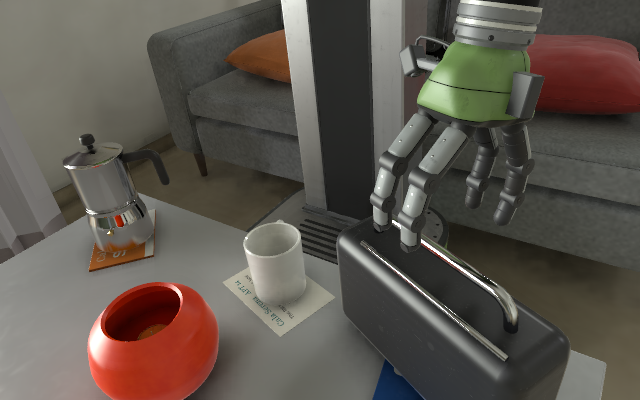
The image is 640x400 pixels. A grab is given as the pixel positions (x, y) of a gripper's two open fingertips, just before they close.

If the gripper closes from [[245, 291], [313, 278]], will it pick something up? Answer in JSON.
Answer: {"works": false, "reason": "misses"}

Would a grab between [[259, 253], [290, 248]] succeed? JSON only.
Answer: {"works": false, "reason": "too_narrow"}

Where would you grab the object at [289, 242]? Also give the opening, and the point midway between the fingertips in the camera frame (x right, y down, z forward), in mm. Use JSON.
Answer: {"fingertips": [[243, 262], [306, 249]], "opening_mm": 90, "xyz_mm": [-63, 79, 638]}

